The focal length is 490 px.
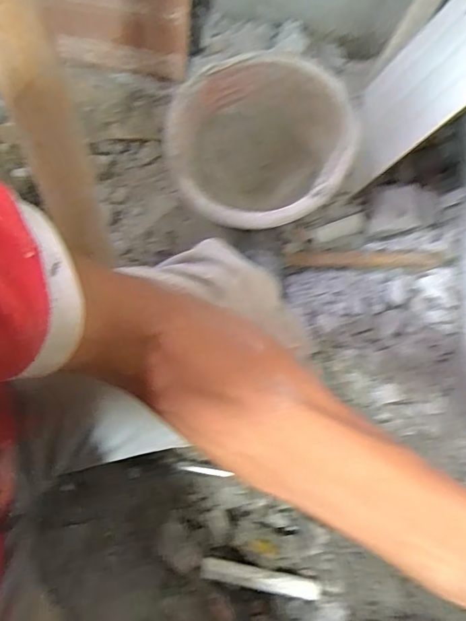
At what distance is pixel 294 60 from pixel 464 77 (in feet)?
0.740

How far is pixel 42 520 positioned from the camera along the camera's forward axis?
65.8cm

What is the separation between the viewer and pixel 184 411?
0.295 meters

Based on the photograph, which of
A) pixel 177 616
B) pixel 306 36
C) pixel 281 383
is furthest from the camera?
pixel 306 36

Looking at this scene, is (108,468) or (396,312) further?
(396,312)

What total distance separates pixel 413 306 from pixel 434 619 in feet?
1.381

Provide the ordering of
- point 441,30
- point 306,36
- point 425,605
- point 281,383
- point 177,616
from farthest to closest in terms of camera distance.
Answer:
point 306,36
point 441,30
point 425,605
point 177,616
point 281,383

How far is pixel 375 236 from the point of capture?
79.5 centimetres

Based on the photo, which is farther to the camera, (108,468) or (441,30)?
(441,30)

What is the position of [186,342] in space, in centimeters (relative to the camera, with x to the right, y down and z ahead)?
(-2.7, 1.8, 28.4)

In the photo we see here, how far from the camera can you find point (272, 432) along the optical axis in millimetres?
280

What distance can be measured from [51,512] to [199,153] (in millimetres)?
540

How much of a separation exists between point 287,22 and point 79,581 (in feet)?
3.346

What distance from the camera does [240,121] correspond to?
30.43 inches

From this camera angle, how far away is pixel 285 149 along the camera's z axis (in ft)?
2.558

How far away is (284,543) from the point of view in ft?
2.042

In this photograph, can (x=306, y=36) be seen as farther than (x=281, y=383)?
Yes

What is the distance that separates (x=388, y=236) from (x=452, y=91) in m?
0.227

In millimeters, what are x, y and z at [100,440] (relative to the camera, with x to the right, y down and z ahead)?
(-115, 113, 428)

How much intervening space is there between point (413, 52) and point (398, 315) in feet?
1.443

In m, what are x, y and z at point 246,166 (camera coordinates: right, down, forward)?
(0.022, -0.230, 0.791)

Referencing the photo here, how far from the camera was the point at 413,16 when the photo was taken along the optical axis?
821 millimetres

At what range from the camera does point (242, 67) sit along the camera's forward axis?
2.317 feet
